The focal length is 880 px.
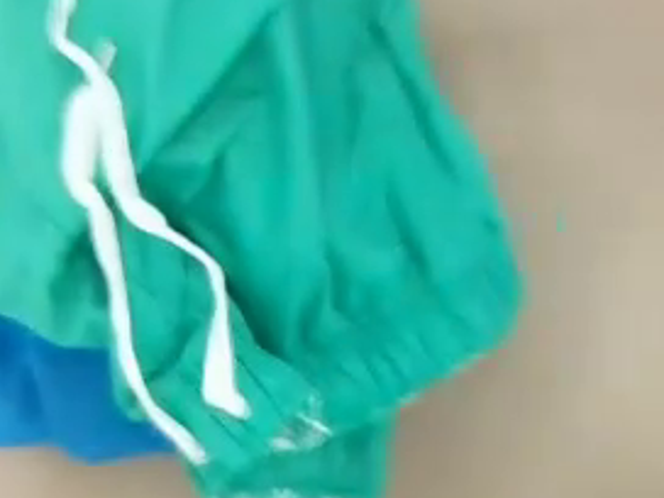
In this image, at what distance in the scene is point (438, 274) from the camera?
0.37 meters

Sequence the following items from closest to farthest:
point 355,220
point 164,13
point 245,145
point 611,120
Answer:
point 164,13, point 245,145, point 355,220, point 611,120

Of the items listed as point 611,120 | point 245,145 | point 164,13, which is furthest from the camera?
point 611,120

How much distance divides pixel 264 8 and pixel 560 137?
18.7 cm

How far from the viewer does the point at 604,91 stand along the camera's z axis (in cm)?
43.3

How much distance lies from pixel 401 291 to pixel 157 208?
0.361 ft

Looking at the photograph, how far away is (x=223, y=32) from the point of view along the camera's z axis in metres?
0.31

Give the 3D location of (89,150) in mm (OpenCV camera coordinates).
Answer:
(-87, -36, 309)

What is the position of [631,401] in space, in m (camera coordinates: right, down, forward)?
(0.155, 0.079, 0.442)

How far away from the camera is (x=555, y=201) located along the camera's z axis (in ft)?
1.43

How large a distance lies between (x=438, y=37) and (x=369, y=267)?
138 millimetres

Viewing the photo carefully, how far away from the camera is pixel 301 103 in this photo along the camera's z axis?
1.077ft

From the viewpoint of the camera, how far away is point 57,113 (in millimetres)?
312

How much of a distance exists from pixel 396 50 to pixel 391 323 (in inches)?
4.56

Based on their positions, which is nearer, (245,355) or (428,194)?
(245,355)

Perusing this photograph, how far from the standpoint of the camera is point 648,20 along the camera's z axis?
0.43 m

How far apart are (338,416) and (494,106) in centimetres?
17.7

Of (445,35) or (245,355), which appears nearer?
(245,355)

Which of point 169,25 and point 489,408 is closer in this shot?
point 169,25

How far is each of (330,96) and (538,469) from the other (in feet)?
0.74

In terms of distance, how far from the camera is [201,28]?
1.020 ft

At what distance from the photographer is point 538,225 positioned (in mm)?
438

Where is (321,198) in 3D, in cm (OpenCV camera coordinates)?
(-0.4, -1.9, 34.4)
